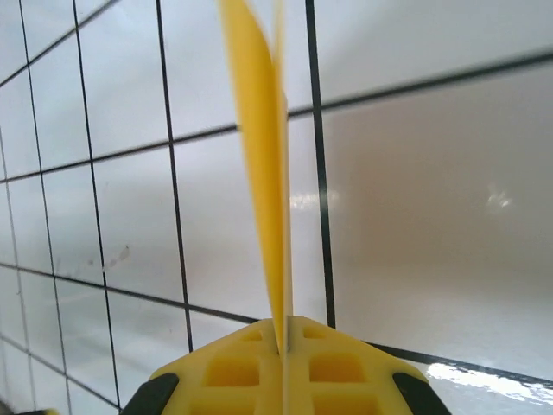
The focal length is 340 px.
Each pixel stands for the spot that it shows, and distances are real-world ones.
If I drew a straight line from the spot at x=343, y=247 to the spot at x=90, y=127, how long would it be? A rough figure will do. 0.22 m
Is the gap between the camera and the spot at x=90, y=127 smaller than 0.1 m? nope
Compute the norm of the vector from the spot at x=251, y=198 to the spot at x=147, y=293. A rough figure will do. 0.12 m
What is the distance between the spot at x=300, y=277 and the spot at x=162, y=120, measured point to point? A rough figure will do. 0.13 m
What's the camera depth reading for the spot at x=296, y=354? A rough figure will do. 0.07 m
